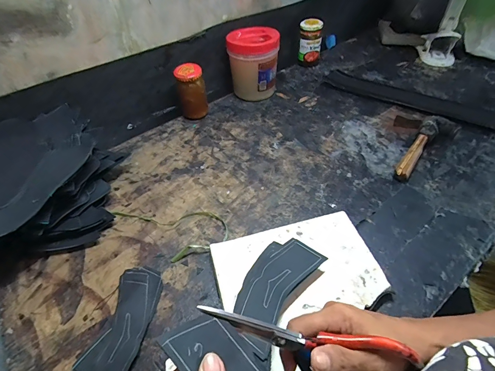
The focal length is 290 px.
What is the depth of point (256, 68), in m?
0.659
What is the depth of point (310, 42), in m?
0.771
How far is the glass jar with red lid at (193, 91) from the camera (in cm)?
66.6
